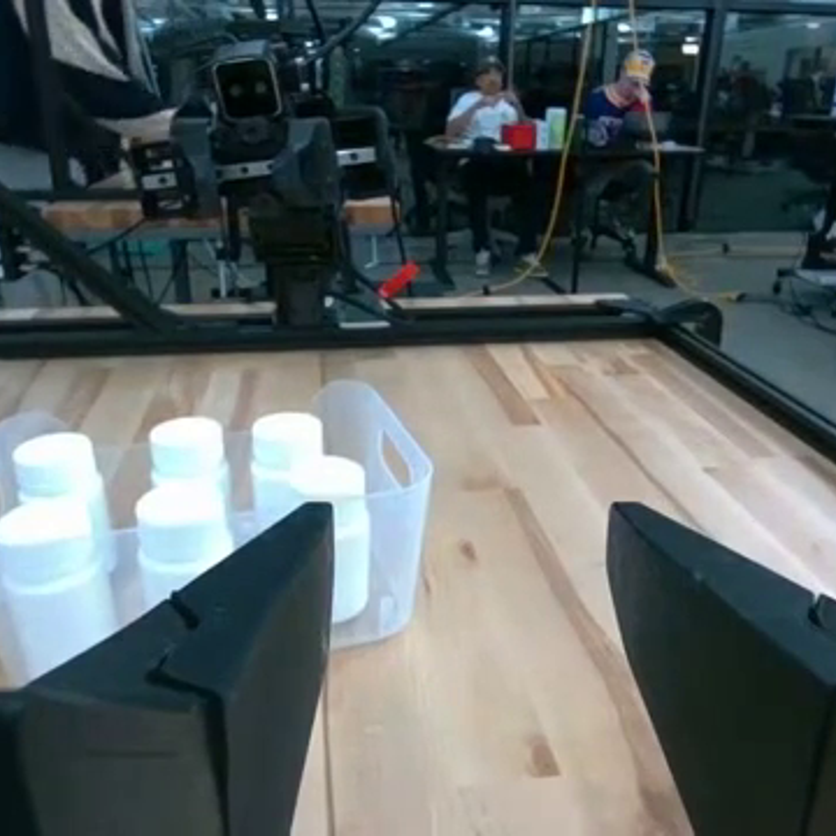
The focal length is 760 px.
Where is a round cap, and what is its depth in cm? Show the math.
Location: (52, 456)
Edge pixels: (50, 436), (59, 493)
Apparent span = √((59 − 50)² + (493 − 436)²) = 58 px
True span ≈ 2.4 cm
Distance from the camera = focal length × true span / apparent span = 760 × 2.4 / 58 = 31.4 cm
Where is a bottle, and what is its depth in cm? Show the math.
Location: (56, 581)
Edge pixels: (4, 597), (100, 570)
Apparent span = √((100 − 4)² + (597 − 570)²) = 100 px
True span ≈ 3.6 cm
Distance from the camera = focal length × true span / apparent span = 760 × 3.6 / 100 = 27.4 cm
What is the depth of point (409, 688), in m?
0.327
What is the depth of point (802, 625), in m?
0.069
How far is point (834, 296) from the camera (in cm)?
394.9
